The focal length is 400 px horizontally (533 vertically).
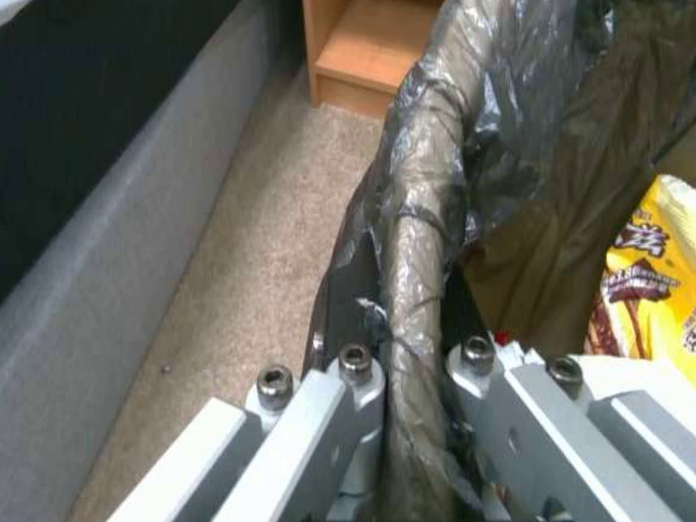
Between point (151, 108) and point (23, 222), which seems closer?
point (23, 222)

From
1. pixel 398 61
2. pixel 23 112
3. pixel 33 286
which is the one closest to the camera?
pixel 23 112

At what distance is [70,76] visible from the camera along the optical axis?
0.33 m

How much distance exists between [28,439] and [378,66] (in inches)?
23.94

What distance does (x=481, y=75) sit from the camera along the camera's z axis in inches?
5.62

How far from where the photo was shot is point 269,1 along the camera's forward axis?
0.71m

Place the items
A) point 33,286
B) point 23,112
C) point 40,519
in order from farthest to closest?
point 40,519 > point 33,286 > point 23,112

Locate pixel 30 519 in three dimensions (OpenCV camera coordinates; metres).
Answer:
(-0.318, 0.195, 0.383)

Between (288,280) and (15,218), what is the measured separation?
327 millimetres

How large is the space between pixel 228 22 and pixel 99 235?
313 mm

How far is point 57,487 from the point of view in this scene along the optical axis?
16.08 inches

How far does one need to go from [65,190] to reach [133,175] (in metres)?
0.08

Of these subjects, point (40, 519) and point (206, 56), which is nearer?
point (40, 519)

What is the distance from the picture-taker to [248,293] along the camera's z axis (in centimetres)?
57.1

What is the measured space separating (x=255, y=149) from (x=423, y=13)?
0.37 m

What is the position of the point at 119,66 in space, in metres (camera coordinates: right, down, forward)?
(-0.221, -0.141, 0.374)

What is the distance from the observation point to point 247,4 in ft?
2.04

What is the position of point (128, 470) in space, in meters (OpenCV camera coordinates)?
(-0.264, 0.189, 0.464)

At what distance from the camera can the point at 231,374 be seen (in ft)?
1.70

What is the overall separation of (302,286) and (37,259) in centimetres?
31.4

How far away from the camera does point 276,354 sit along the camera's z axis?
52.7 centimetres

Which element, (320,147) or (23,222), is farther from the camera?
(320,147)

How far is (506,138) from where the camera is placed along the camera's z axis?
15.2 cm
